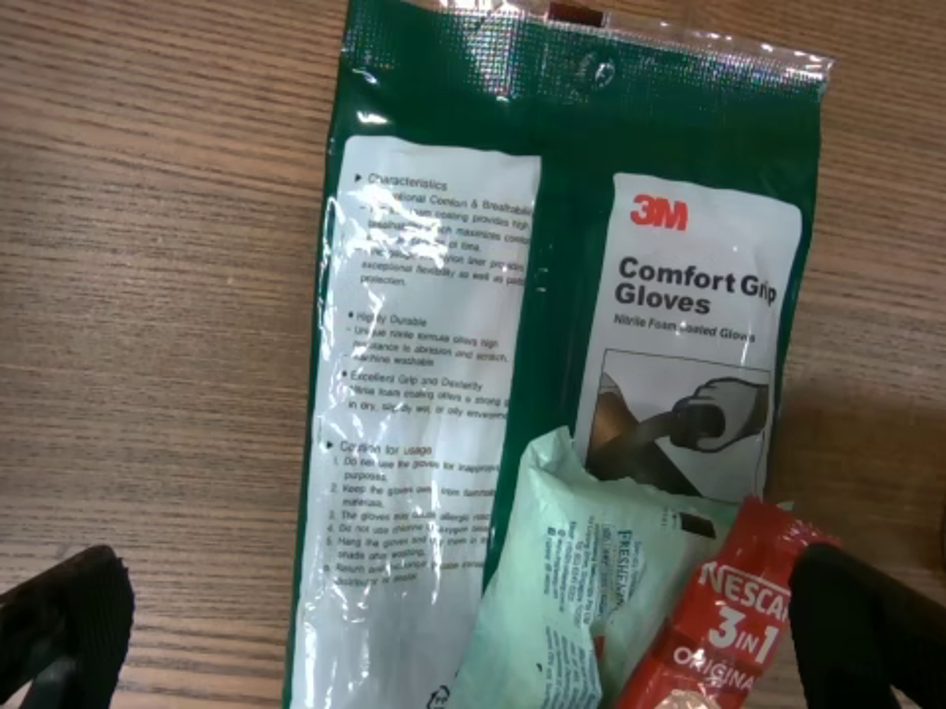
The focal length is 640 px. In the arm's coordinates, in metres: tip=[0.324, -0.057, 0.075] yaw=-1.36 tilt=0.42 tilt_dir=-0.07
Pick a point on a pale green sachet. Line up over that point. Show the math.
Pale green sachet: pixel (609, 540)
Spot straight below the gripper: (427, 470)
Gap right in the picture: about 0.039 m
Gap up in the picture: about -0.009 m
Picture right, in the arm's axes = (cos(yaw), sin(yaw)) = (cos(-1.36), sin(-1.36)) = (0.209, -0.978)
Picture up, in the arm's axes = (-sin(yaw), cos(yaw)) = (0.978, 0.209)
Move = gap right * picture right + gap up * picture up = 0.039 * (0.209, -0.978) + (-0.009) * (0.978, 0.209) = (-0.001, -0.040) m
New position = tip + move = (0.324, -0.057) + (-0.001, -0.040) = (0.323, -0.097) m
Length of the move = sqrt((-0.001)^2 + (-0.040)^2) = 0.040 m
Lined up before the move (within 0.02 m)? 0.040 >= 0.02, so no
